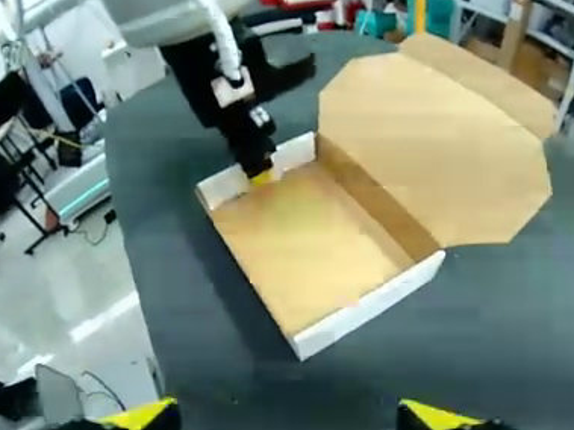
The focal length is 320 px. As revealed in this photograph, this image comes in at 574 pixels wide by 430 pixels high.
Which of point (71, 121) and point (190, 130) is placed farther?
point (71, 121)

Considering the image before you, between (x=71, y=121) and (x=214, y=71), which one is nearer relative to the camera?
(x=214, y=71)

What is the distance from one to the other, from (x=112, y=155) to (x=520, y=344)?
2.076 ft

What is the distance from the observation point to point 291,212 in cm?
33.3

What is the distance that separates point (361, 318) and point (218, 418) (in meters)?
0.139

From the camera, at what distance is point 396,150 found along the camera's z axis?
0.924ft

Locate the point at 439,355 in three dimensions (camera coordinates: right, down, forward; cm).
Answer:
(12.5, 10.7, 21.6)

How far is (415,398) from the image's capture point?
0.196m

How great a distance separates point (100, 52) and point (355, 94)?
3.189m

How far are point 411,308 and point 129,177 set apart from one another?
0.416 meters

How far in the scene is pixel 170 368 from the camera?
23.6 cm

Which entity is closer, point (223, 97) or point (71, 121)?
point (223, 97)

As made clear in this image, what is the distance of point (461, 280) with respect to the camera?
0.852 feet

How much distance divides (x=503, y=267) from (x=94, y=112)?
209.5 centimetres

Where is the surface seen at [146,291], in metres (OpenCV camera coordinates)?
(-0.144, 0.073, 0.295)

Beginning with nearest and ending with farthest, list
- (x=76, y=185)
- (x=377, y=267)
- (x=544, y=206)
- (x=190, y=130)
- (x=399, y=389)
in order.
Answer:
(x=399, y=389) < (x=377, y=267) < (x=544, y=206) < (x=190, y=130) < (x=76, y=185)

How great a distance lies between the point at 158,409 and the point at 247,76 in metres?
0.224

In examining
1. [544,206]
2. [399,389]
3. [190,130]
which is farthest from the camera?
[190,130]

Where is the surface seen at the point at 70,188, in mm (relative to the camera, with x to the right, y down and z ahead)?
(-1146, -204, 1419)

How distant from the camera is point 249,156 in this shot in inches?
11.36

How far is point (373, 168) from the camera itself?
0.295 m

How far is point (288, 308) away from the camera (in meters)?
0.259

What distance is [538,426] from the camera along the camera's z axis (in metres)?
0.155
